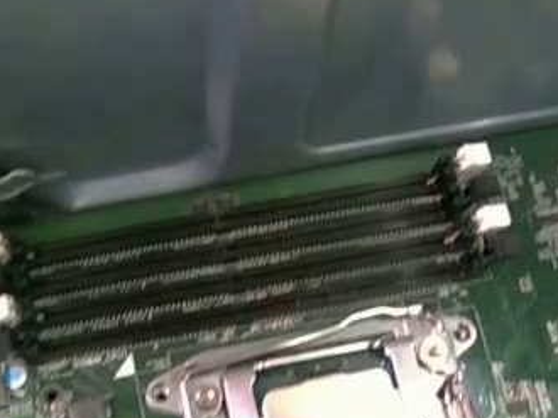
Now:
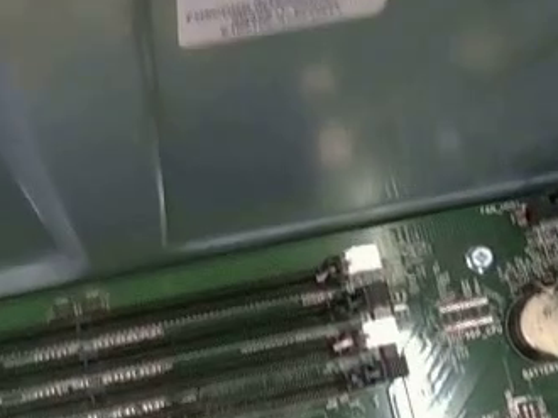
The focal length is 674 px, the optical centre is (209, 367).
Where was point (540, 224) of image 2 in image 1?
out of view
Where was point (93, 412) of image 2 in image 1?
[229, 294]
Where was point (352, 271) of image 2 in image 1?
[464, 167]
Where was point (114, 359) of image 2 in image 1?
[247, 249]
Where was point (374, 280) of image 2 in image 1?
[485, 172]
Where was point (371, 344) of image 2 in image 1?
[484, 228]
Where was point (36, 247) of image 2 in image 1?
[190, 136]
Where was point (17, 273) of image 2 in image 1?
[162, 172]
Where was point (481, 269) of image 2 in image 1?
out of view
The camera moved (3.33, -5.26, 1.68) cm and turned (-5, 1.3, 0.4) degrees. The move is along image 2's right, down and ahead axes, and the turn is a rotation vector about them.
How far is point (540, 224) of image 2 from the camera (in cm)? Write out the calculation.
Match in image 1: out of view, so can't triangulate
Depth ≈ 20.1 cm
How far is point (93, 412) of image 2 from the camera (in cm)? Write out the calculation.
Match in image 1: (229, 294)
Lens distortion: small
With the camera's turn undone = (229, 294) rotated by (5, -1.3, -0.4) degrees = (213, 234)
Disparity in y = 234 - 412 = -178 px
Pixels from centre = 234 - 367 = -133 px
Depth = (focal length * move down - pixels from centre * move ahead) / disparity = (674 * (-5.26) - (-133) * 1.68) / (-178) = (-3545.24 - (-223.44)) / (-178) = -3321.8 / (-178) = 18.7 cm
